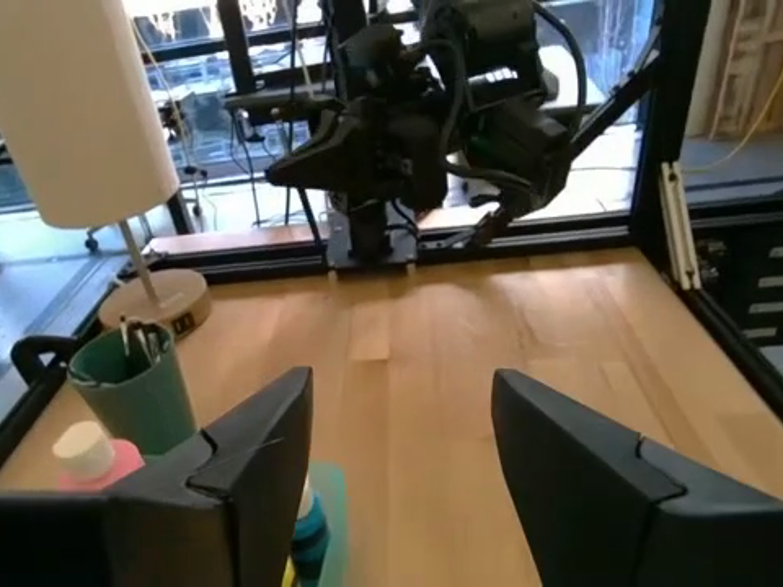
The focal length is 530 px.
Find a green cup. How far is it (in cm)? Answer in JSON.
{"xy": [131, 390], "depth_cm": 40.7}
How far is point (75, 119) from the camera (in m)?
0.51
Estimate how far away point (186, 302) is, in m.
0.67
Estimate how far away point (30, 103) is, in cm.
49.8
